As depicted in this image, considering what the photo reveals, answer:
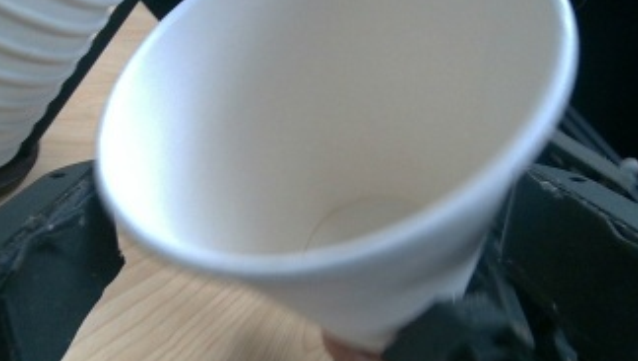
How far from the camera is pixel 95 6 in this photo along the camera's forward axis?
0.540 feet

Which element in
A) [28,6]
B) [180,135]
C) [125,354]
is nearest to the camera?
[180,135]

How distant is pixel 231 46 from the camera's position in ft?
0.320

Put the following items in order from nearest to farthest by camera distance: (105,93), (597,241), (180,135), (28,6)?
(597,241)
(180,135)
(28,6)
(105,93)

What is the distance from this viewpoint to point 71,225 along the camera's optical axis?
0.071 meters

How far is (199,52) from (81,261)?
0.165ft

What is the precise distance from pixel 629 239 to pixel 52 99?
0.224 m

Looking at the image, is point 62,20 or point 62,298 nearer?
point 62,298

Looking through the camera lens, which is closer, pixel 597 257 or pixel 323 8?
pixel 597 257

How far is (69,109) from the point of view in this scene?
291 millimetres

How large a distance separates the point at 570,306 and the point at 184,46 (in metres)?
0.088

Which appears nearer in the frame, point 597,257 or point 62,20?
point 597,257

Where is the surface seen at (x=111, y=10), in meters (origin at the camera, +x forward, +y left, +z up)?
(0.188, 0.095, 0.077)

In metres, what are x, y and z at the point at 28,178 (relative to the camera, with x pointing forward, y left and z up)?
(0.221, 0.159, 0.001)

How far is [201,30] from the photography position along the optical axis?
93 millimetres

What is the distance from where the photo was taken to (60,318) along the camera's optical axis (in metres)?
0.068

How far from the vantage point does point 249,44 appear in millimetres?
99

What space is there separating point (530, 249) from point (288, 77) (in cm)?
6.4

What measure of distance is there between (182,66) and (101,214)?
3.6 centimetres

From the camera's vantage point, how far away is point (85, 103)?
0.309 m

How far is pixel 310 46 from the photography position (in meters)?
0.103

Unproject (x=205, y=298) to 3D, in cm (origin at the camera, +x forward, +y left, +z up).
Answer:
(26.9, 7.3, -7.6)
